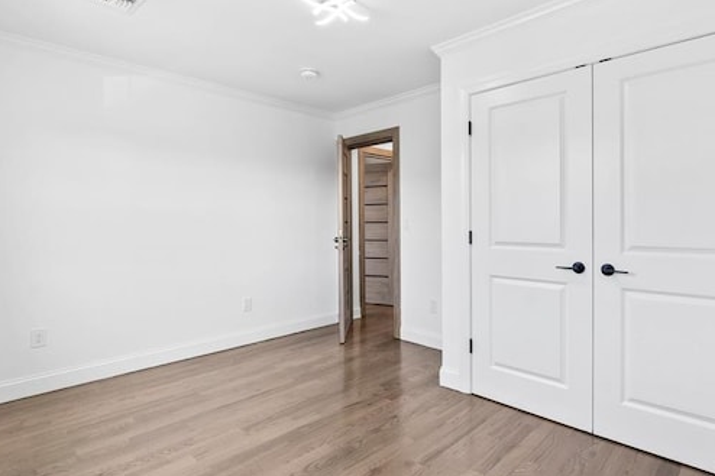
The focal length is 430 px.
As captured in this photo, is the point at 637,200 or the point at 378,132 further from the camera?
the point at 378,132

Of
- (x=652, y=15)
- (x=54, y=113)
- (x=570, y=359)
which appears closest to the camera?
(x=652, y=15)

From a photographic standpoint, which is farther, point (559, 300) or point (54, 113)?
point (54, 113)

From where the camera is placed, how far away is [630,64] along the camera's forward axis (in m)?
2.15

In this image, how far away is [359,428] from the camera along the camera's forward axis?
2.54m

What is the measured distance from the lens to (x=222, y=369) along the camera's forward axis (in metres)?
3.61

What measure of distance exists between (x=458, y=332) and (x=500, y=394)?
0.47 metres

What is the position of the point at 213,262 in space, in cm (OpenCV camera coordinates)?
(-132, 22, 407)

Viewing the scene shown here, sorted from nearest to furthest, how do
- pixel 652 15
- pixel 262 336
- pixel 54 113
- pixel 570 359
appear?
pixel 652 15, pixel 570 359, pixel 54 113, pixel 262 336

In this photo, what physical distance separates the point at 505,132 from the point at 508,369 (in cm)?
153

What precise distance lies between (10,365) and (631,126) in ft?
13.5

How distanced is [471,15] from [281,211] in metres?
2.75

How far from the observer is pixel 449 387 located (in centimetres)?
309

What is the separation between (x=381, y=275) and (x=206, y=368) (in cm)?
301

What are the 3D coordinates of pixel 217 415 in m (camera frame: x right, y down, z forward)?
(-0.85, 1.09, 2.78)

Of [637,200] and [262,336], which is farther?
[262,336]

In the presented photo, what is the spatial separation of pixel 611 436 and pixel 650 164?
1462 millimetres

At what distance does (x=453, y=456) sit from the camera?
223 cm

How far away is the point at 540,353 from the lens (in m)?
2.61

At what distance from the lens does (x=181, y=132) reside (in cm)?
381

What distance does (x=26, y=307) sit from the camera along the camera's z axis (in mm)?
3103

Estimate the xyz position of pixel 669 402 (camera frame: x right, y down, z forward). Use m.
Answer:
(1.56, 0.82, 2.12)

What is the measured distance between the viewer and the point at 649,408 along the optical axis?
2188 mm
